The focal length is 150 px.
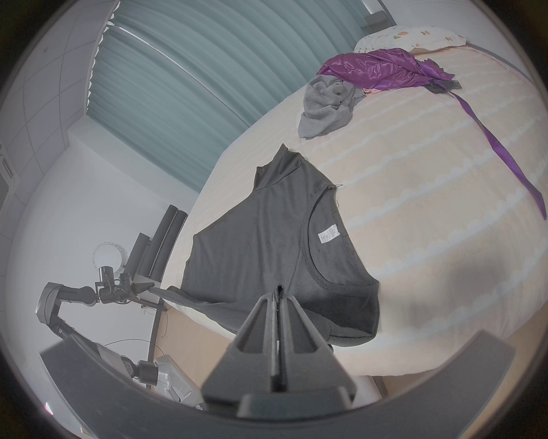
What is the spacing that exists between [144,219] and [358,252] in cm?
264.6

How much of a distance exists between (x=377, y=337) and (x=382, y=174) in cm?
22.1

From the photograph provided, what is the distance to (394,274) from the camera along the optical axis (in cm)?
13.1

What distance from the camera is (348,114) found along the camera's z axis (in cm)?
30.2

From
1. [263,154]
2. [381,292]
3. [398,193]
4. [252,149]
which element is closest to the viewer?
[381,292]

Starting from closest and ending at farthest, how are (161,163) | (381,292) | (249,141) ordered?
(381,292) → (249,141) → (161,163)

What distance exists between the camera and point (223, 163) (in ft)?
3.621

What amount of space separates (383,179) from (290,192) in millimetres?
186

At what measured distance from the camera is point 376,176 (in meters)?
0.201

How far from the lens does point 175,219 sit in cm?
209.9

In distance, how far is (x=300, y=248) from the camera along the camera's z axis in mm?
231

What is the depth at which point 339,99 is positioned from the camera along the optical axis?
29.5 centimetres

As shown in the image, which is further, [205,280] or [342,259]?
[205,280]

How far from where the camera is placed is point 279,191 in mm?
347

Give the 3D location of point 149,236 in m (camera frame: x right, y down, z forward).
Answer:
(-1.866, 0.253, 1.818)

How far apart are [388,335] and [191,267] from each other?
0.594 metres

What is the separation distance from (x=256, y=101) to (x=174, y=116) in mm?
1096

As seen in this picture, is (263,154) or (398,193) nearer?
(398,193)

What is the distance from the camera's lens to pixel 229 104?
4.336ft

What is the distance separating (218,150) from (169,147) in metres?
0.821

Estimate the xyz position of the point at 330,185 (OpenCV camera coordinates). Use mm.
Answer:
(99, -58, 243)

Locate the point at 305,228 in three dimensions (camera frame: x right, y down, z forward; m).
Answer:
(0.053, 0.015, 0.246)

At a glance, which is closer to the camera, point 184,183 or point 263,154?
point 263,154
